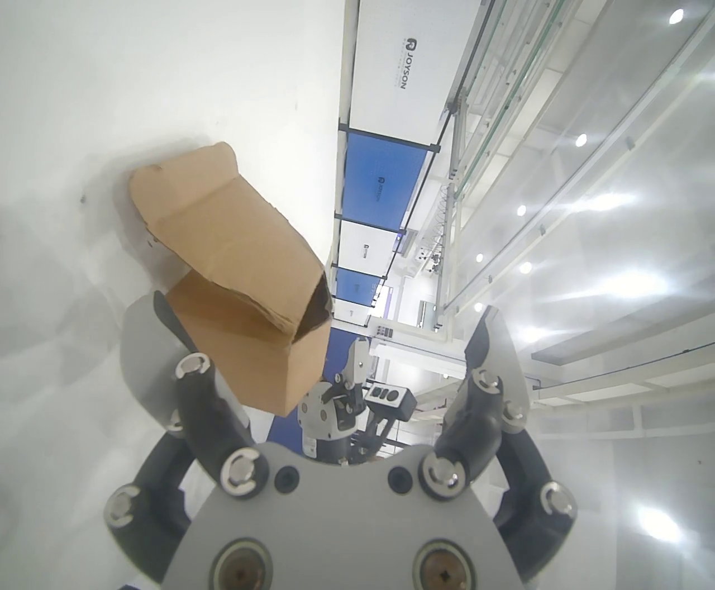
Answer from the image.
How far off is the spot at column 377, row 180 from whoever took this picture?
342 centimetres.

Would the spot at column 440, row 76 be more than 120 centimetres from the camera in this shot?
Yep.

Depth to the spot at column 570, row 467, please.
443 centimetres.

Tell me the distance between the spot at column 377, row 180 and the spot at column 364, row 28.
151 centimetres.

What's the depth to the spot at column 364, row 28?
219 centimetres.

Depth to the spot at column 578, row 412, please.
463 centimetres.

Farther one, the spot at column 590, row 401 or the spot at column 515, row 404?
The spot at column 590, row 401.

